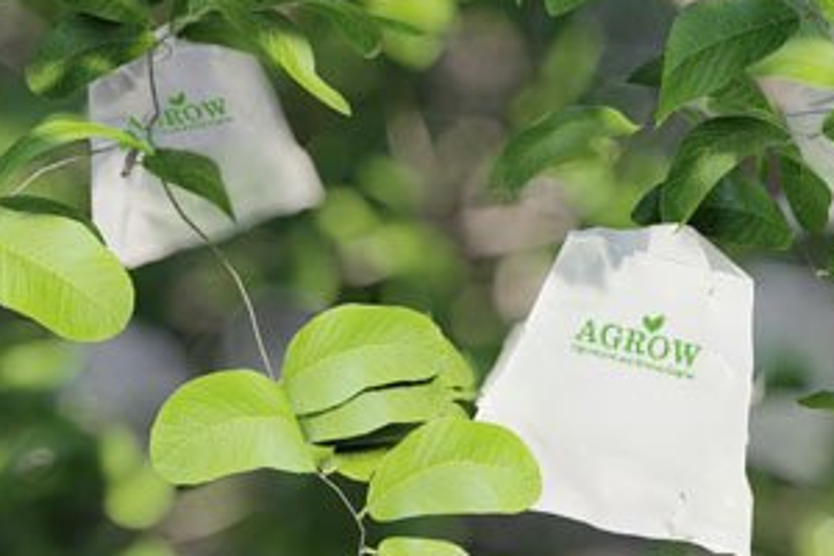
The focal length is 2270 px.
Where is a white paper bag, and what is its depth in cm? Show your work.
Location: (638, 387)
Endpoints: (612, 232), (660, 537)
Apparent size = √((660 − 612)² + (537 − 232)²) = 309 px
Real size ≈ 17.5 cm
Depth = focal length × real size ÷ apparent size = 2270 × 17.5 ÷ 309 = 128.6 cm
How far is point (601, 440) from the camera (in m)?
1.278
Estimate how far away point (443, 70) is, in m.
1.528
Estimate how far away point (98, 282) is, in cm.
119.2
